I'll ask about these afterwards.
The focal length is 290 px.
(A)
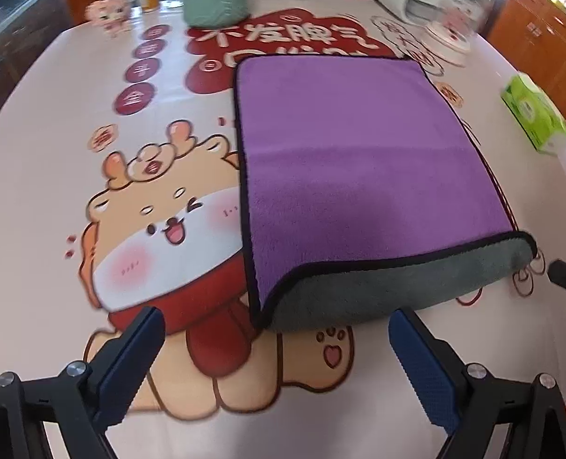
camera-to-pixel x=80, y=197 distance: 23 cm
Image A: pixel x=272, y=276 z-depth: 21 cm
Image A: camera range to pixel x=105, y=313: 19 cm
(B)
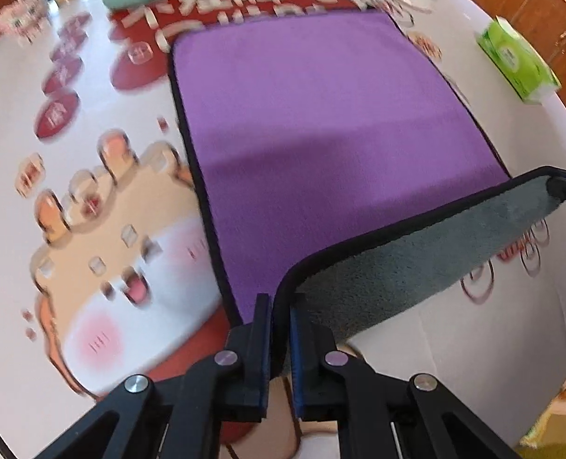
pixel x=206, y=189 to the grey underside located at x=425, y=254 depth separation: 3 cm
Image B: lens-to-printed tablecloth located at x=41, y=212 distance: 17 cm
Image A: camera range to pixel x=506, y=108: 37 cm
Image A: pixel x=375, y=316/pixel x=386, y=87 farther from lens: pixel x=386, y=87
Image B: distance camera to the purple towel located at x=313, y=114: 22 cm
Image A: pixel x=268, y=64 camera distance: 32 cm
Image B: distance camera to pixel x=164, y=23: 25 cm
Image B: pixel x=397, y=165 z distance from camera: 21 cm
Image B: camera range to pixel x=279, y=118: 21 cm
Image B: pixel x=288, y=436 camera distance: 15 cm
